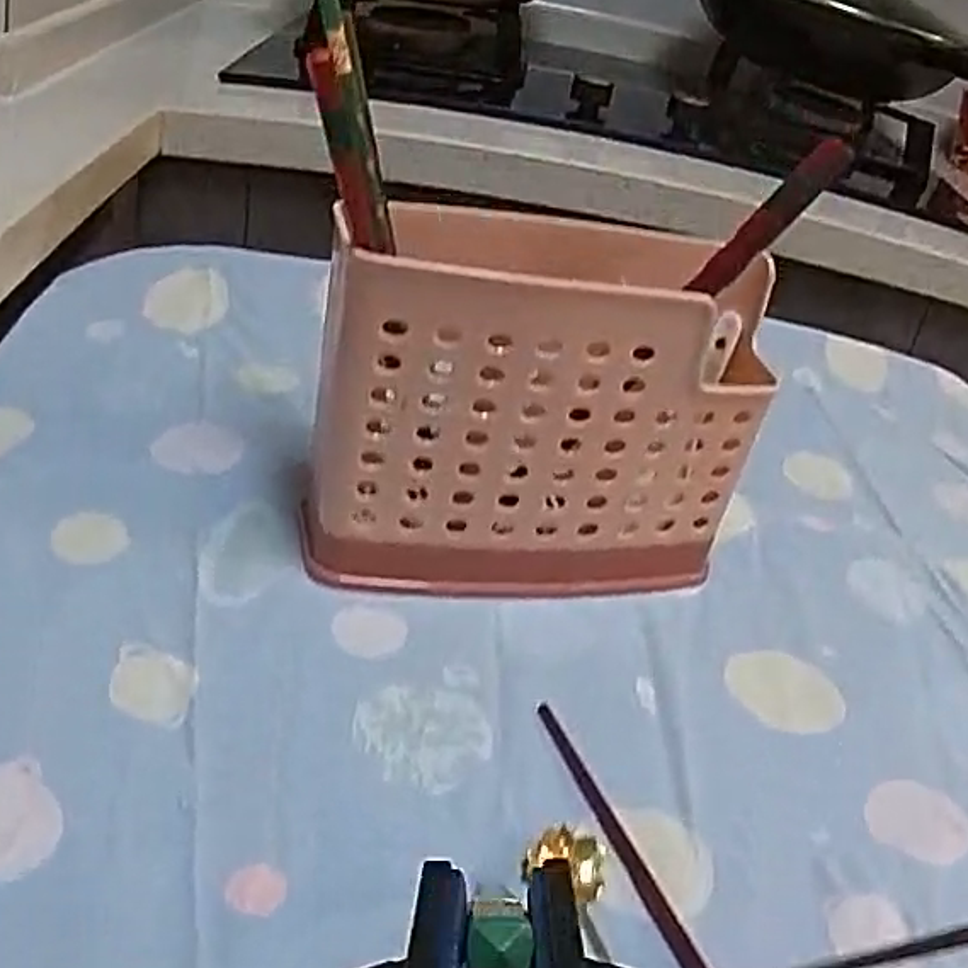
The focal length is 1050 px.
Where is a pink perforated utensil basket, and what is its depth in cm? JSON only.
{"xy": [543, 415], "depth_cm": 39.1}
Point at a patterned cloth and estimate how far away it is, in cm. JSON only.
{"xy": [118, 785], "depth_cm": 32.9}
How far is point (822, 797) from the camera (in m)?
0.388
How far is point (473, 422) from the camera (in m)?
0.387
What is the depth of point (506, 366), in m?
0.372
